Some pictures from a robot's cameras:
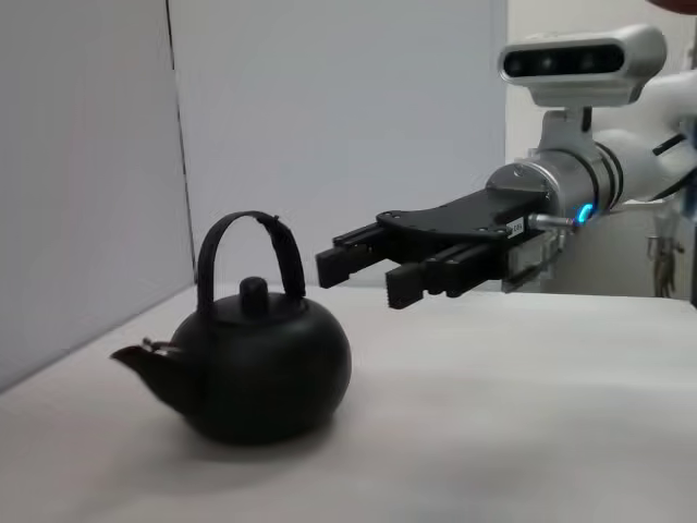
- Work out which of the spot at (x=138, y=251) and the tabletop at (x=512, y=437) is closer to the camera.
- For the spot at (x=138, y=251) versus the tabletop at (x=512, y=437), closer to the camera is the tabletop at (x=512, y=437).
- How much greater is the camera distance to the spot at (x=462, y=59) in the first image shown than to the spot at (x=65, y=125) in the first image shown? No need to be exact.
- From the camera, the spot at (x=462, y=59) in the first image shown is more distant than the spot at (x=65, y=125) in the first image shown by 0.10 m.
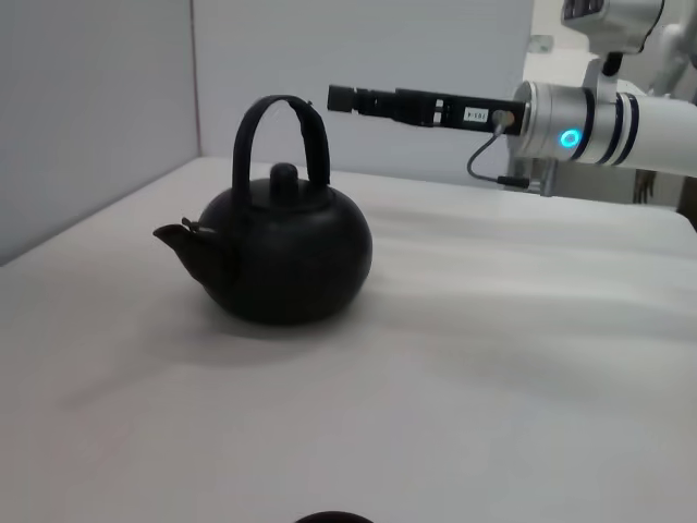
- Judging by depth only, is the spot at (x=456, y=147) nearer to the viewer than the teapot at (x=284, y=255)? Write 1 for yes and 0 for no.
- 0
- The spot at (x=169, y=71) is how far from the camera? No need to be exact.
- From the lens, the spot at (x=169, y=71) is about 0.77 m away.
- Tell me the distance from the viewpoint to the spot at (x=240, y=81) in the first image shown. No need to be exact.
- The photo places the spot at (x=240, y=81) in the first image shown at a depth of 0.79 m.
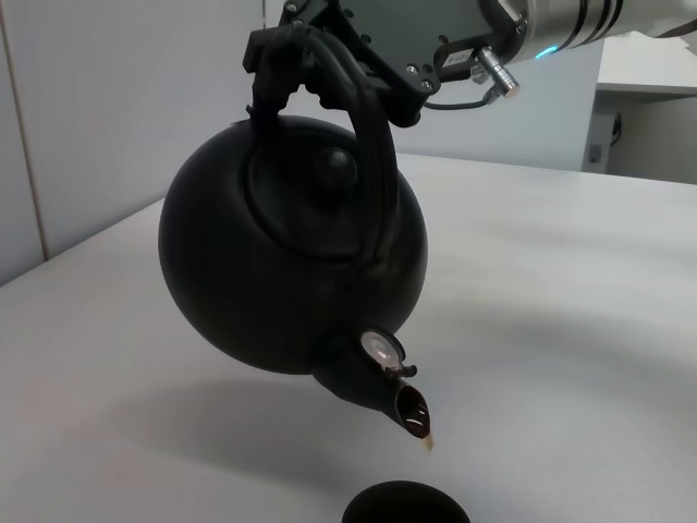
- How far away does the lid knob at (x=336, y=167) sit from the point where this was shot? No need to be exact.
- The depth of the lid knob at (x=336, y=167) is 0.28 m.
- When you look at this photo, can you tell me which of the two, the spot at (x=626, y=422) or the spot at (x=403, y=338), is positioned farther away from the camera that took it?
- In terms of distance to the camera, between the spot at (x=626, y=422) and the spot at (x=403, y=338) the larger belongs to the spot at (x=403, y=338).
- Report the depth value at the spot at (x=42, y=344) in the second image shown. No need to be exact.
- The z-distance from the camera to the spot at (x=42, y=344) in the second image shown is 0.45 m.
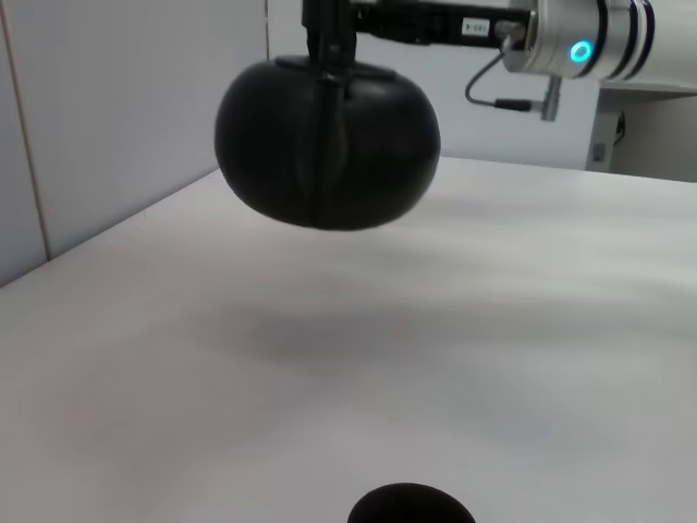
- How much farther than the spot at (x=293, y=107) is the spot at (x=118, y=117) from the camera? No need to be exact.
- The distance from the camera to the spot at (x=118, y=117) exceeds that to the spot at (x=293, y=107) by 0.25 m.
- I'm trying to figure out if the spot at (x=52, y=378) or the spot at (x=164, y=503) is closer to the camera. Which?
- Between the spot at (x=164, y=503) and the spot at (x=52, y=378), the nearer to the camera turns out to be the spot at (x=164, y=503).
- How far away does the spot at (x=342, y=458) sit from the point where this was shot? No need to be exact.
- The scene depth at the spot at (x=342, y=458) is 0.34 m.
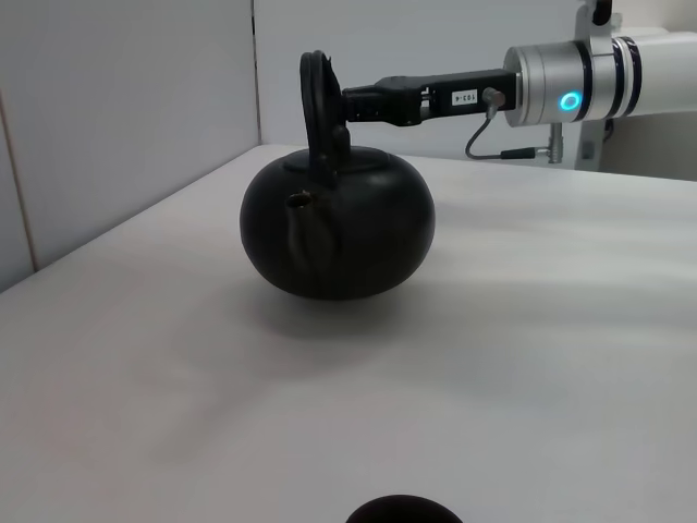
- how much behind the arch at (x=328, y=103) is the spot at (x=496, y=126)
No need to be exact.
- The distance from the camera to the spot at (x=496, y=126) exceeds that to the arch at (x=328, y=103) by 0.38 m.
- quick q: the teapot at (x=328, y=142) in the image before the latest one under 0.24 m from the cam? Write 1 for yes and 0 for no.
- 0
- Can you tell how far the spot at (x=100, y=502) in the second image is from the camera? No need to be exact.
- The distance between the lens and the spot at (x=100, y=502) in the second image is 0.33 m.
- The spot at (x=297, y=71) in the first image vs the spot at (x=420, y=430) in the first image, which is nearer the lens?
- Between the spot at (x=297, y=71) in the first image and the spot at (x=420, y=430) in the first image, the one more in the foreground is the spot at (x=420, y=430) in the first image.
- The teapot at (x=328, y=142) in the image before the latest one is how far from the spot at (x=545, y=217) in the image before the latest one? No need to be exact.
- The distance from the spot at (x=545, y=217) in the image before the latest one to the teapot at (x=328, y=142) in the image before the latest one is 0.36 m.
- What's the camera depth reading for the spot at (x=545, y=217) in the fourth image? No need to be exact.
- From where the picture was taken, the spot at (x=545, y=217) in the fourth image is about 0.64 m away.
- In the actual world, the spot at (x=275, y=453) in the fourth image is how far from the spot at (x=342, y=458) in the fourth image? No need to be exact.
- Measured in 3D, the distance from the spot at (x=275, y=453) in the fourth image to the spot at (x=342, y=458) in the fourth image is 0.03 m.
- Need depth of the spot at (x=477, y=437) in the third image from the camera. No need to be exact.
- From the lens, the spot at (x=477, y=437) in the third image is about 0.35 m away.
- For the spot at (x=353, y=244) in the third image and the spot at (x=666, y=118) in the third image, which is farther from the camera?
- Between the spot at (x=353, y=244) in the third image and the spot at (x=666, y=118) in the third image, the object deeper in the scene is the spot at (x=666, y=118) in the third image.
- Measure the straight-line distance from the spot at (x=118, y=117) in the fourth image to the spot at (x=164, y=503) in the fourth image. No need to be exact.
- From the spot at (x=118, y=117) in the fourth image to the spot at (x=164, y=503) in the fourth image it is 0.39 m.
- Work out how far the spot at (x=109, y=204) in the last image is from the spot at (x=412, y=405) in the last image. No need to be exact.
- A string stretched from the spot at (x=109, y=204) in the last image to the spot at (x=412, y=405) in the last image would measure 0.37 m.
